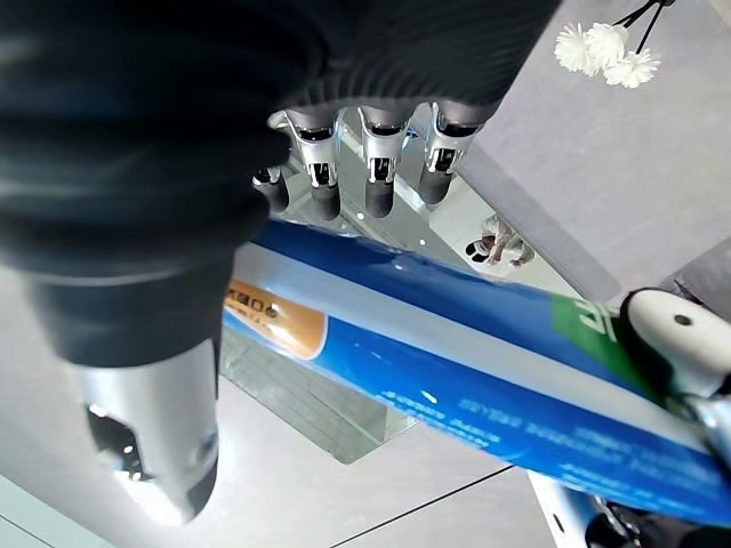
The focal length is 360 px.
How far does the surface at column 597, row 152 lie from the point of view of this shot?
about 17.5 inches
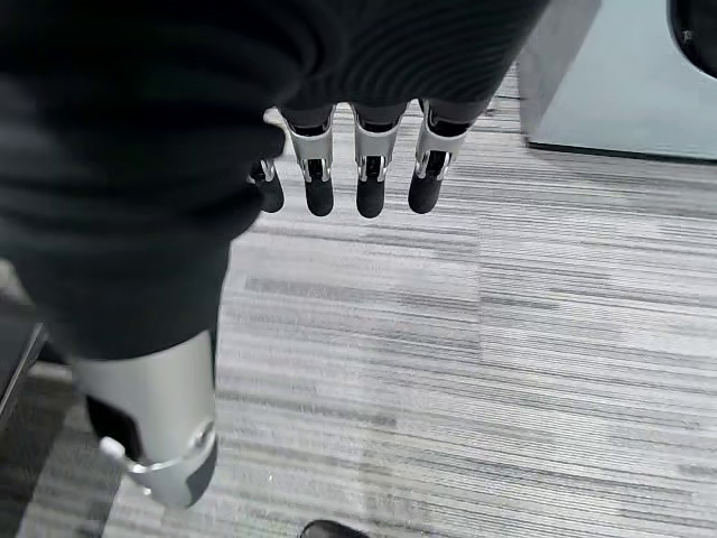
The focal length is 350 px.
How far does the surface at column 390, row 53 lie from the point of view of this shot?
about 2.9 inches
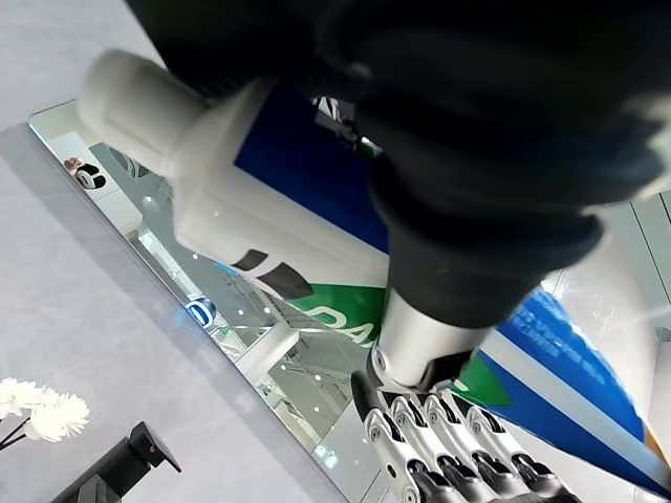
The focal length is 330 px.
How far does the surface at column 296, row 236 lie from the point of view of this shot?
about 3.0 inches
